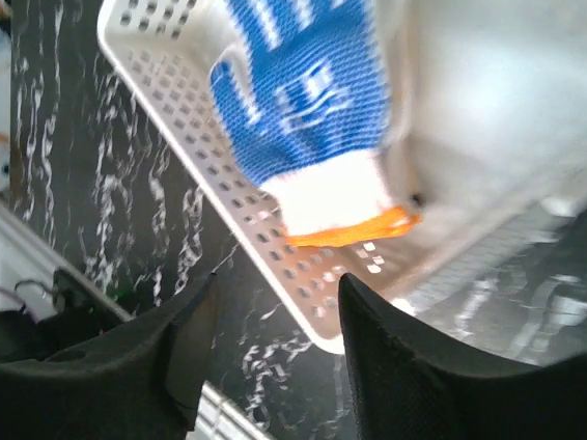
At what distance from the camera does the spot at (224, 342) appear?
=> About 16.2 inches.
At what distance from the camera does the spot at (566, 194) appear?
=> About 9.2 inches.
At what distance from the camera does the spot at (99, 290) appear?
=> About 20.6 inches.
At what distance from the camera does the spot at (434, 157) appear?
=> About 10.5 inches.
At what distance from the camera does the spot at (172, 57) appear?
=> About 13.2 inches.
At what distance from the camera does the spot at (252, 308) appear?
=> About 15.0 inches.
